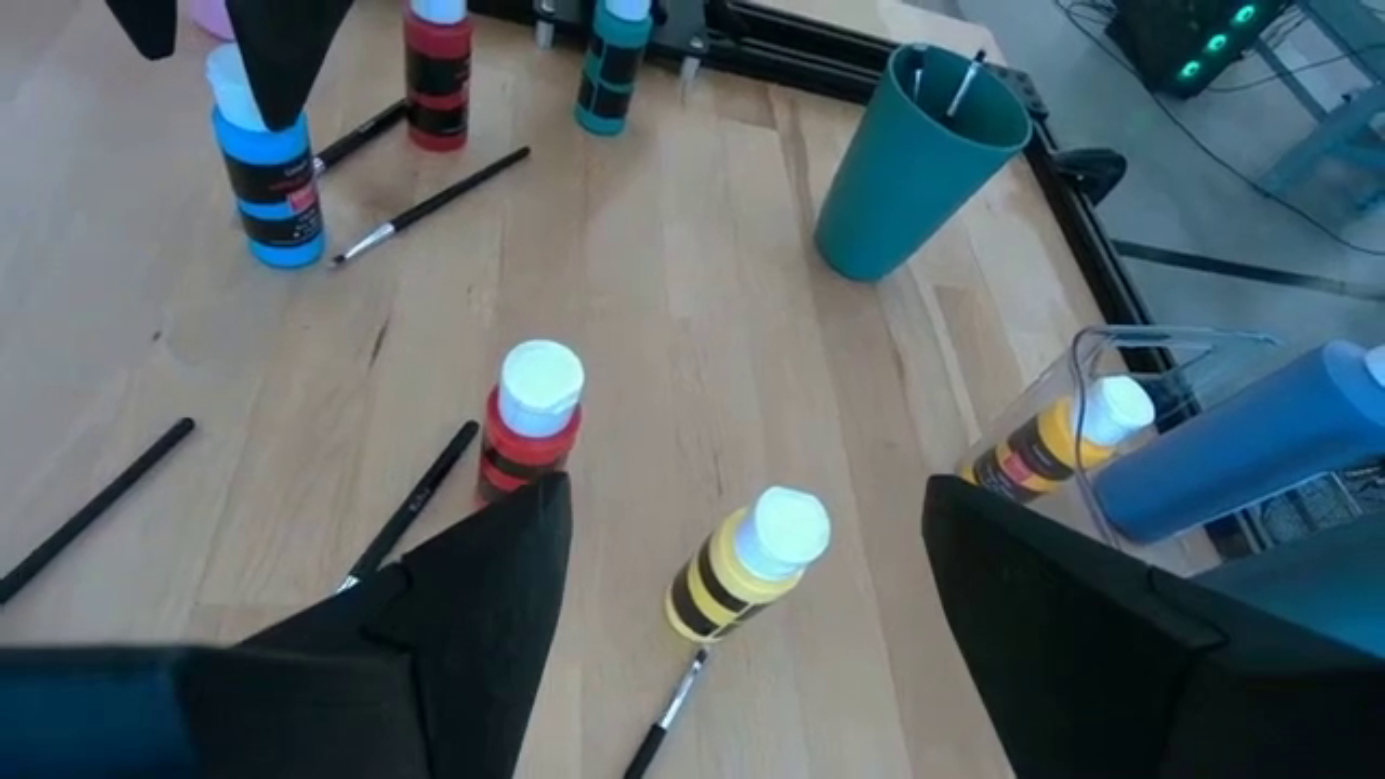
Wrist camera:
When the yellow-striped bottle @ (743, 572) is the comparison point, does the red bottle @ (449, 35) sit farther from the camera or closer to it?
farther

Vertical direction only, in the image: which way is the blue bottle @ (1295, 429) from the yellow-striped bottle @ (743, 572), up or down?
up

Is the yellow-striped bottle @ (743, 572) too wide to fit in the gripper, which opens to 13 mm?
yes

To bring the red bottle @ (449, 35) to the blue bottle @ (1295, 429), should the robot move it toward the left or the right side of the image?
right

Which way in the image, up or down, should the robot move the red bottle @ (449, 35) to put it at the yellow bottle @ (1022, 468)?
down

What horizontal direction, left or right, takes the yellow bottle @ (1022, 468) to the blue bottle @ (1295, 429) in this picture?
right

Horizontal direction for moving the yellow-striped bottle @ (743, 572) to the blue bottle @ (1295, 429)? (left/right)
right

